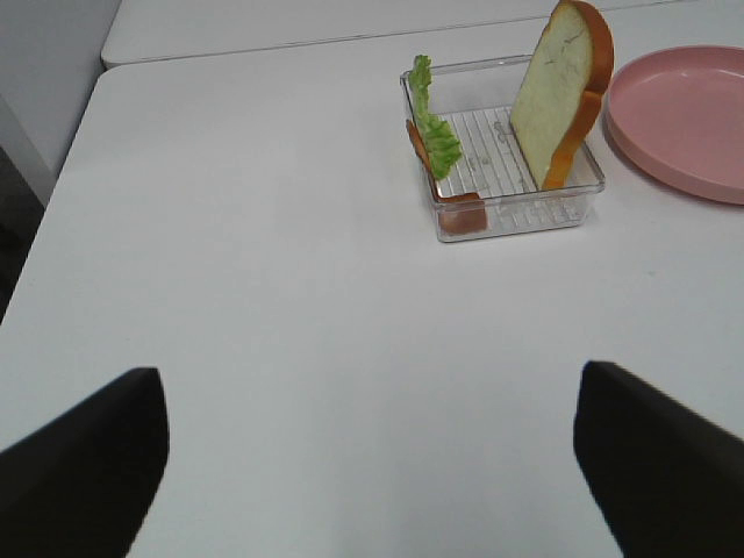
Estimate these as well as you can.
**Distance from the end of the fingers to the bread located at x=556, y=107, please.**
40.6 cm

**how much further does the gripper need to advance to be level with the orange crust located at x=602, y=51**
33.4 cm

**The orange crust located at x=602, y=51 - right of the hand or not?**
Yes

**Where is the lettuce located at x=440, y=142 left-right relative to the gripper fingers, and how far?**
Right: 6.7 cm

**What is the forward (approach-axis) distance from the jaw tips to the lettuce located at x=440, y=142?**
39.9 cm

